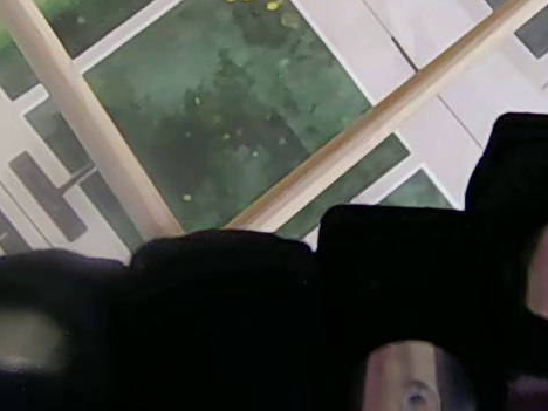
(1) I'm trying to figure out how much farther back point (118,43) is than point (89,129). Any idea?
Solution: 23.0 centimetres
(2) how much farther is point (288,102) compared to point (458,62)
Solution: 20.1 centimetres
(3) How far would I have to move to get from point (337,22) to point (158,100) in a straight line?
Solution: 15.5 centimetres
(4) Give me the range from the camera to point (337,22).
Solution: 50.8 centimetres
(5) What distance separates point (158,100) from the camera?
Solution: 52.0 centimetres
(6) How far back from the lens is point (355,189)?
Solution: 50.8 centimetres
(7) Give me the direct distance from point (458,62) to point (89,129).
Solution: 17.7 centimetres
